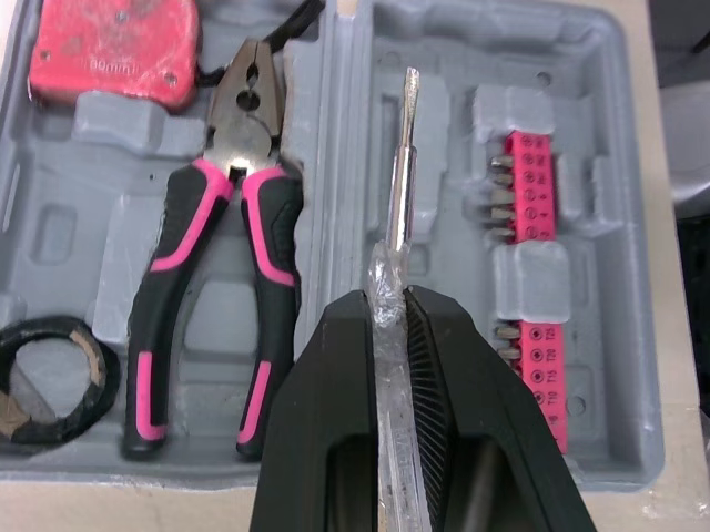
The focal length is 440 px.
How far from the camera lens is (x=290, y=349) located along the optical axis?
0.150 meters

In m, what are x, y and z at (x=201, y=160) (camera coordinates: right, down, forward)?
(-0.056, -0.039, 0.158)

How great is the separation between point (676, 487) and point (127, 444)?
20.6 cm

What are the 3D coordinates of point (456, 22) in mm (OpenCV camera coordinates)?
(45, -106, 185)

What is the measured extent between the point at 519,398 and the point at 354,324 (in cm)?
3.0

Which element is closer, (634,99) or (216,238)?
(216,238)

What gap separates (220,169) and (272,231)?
31mm

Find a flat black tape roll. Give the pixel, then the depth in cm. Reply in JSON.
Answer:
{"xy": [102, 377], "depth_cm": 14.5}

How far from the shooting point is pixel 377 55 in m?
0.187

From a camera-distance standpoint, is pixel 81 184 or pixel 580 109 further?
pixel 580 109

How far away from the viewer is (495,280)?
163mm

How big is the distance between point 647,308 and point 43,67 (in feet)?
0.802

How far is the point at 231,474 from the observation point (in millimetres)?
143

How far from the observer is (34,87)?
16.2cm

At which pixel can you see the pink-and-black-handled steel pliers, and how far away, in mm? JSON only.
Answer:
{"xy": [240, 166], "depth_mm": 162}

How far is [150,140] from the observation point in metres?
0.163

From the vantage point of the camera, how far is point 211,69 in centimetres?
18.0

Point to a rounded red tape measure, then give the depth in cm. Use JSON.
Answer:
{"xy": [117, 50], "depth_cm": 16.4}

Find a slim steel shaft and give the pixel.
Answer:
(401, 178)

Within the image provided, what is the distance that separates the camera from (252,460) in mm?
144
